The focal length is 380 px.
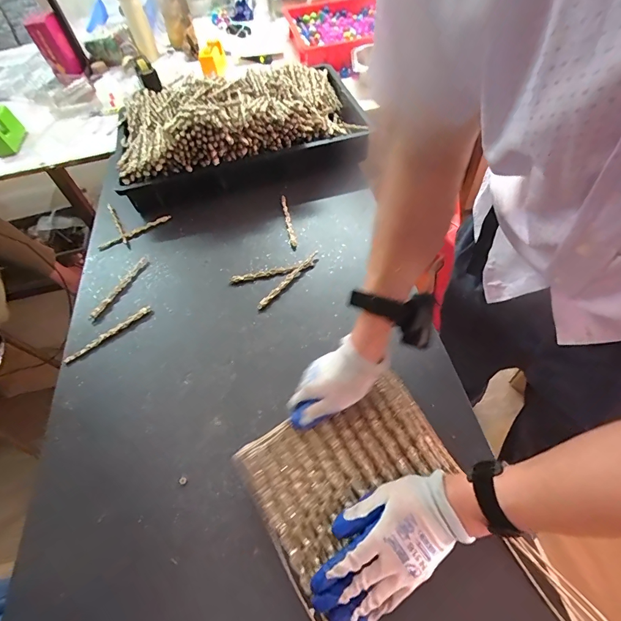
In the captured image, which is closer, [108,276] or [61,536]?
[61,536]

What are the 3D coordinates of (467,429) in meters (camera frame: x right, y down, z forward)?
(0.201, 0.154, 0.491)

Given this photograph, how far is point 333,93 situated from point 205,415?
32.46 inches

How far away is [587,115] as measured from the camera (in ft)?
0.616

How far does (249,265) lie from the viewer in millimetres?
714

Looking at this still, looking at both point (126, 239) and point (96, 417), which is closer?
point (96, 417)

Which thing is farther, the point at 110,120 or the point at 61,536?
the point at 110,120

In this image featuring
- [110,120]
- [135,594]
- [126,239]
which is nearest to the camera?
[135,594]

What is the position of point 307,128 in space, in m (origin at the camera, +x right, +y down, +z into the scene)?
(-0.007, -0.387, 0.803)

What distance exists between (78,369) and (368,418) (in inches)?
18.20

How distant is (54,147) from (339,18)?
3.209 feet

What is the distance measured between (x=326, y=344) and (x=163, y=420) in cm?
26.2

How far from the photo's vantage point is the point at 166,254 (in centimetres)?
74.6

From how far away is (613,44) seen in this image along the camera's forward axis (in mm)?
163

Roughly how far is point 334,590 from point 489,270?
44.9 cm

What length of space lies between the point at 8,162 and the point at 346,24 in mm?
1085

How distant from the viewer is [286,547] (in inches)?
16.16

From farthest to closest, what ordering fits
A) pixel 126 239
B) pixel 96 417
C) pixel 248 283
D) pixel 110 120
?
pixel 110 120 → pixel 126 239 → pixel 248 283 → pixel 96 417

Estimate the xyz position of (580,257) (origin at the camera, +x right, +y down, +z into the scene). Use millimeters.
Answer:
(195, -38, 276)

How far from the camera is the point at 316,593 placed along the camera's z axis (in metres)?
0.380

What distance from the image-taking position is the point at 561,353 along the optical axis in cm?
55.3

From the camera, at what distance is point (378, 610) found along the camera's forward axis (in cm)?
38.0

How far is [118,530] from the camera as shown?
461 mm
